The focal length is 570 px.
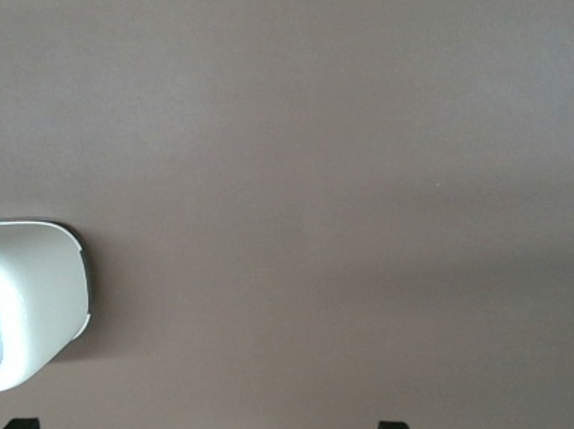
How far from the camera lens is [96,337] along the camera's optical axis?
1.980ft

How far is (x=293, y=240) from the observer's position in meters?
0.599

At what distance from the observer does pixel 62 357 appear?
605mm

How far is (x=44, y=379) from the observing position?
60.7 centimetres

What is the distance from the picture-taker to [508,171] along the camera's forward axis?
0.598 m

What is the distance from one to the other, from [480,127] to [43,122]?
0.446 m

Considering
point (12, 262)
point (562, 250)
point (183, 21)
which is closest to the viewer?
point (12, 262)

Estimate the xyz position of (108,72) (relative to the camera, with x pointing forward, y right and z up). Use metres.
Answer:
(0.574, -0.182, 0.144)

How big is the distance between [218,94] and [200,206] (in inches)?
4.54

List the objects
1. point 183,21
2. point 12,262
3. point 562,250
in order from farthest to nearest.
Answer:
point 562,250 > point 183,21 > point 12,262

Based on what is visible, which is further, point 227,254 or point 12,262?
point 227,254

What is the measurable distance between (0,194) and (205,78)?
0.249 m

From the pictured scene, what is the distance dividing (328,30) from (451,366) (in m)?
0.374

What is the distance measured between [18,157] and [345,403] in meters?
0.437

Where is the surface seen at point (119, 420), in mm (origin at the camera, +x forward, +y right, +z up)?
(615, -187, -231)

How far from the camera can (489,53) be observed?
58.5 cm

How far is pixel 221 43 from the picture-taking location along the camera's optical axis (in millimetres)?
575

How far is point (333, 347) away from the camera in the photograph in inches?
24.13

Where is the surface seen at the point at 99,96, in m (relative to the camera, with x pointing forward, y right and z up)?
(0.576, -0.192, 0.121)

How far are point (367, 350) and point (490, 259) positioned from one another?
16.0 centimetres

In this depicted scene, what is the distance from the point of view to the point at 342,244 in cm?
60.1

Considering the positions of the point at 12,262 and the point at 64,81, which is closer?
the point at 12,262
